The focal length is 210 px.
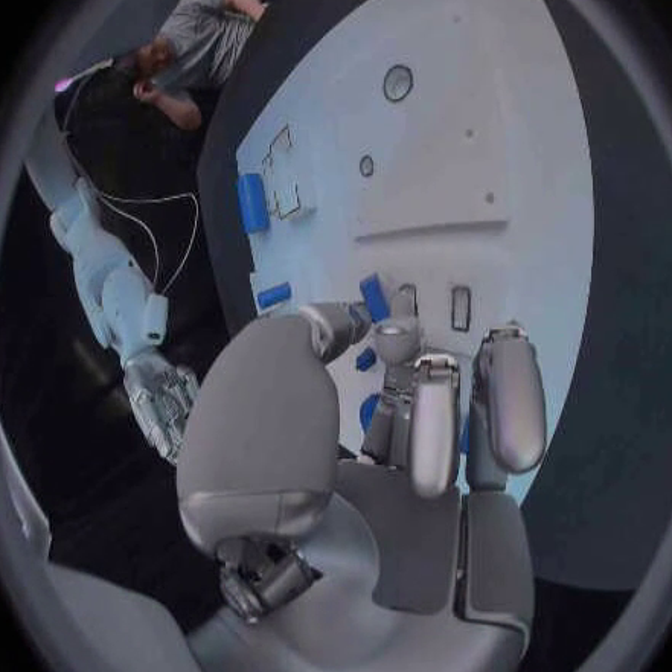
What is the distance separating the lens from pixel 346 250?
0.172m

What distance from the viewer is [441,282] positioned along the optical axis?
121 millimetres

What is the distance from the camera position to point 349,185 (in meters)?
0.147

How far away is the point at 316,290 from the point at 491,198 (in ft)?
0.555

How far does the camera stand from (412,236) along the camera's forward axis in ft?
0.425

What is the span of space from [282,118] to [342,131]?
9.1 cm

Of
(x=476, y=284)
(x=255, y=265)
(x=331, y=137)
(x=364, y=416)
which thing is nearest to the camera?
(x=476, y=284)

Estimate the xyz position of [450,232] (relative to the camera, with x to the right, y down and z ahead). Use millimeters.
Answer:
(70, -52, 111)

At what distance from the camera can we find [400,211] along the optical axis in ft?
0.406

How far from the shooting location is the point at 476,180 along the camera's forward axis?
0.085 metres

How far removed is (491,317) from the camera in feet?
0.343

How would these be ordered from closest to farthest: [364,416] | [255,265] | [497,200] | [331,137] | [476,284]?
[497,200], [476,284], [331,137], [364,416], [255,265]

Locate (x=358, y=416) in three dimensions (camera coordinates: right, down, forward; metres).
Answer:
(0.028, 0.080, 0.249)

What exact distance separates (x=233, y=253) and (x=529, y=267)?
0.418 m

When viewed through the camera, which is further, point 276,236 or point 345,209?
point 276,236

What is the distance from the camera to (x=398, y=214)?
0.410 feet

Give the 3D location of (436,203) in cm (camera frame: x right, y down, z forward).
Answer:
(5.9, -6.4, 10.5)

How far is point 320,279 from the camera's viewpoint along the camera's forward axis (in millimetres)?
206

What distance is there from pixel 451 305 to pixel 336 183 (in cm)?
11.9

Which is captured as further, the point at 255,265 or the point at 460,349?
the point at 255,265

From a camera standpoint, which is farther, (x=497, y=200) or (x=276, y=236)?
(x=276, y=236)

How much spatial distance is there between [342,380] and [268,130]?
25.4 centimetres

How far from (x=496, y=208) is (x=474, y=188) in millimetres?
15
